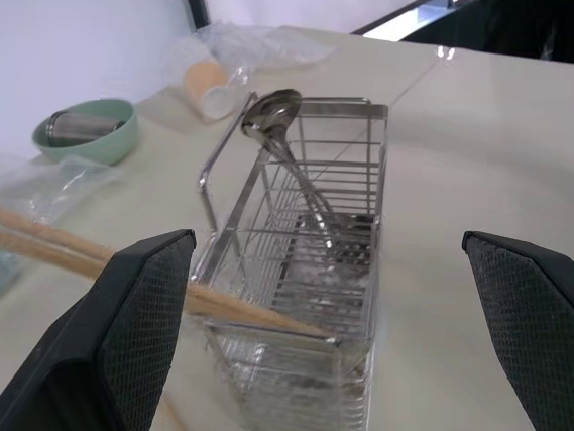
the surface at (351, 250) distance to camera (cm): 34.7
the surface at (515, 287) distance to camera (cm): 7.9
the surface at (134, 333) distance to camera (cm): 6.7
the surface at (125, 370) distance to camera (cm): 6.4
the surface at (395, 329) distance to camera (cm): 29.9
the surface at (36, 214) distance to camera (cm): 41.9
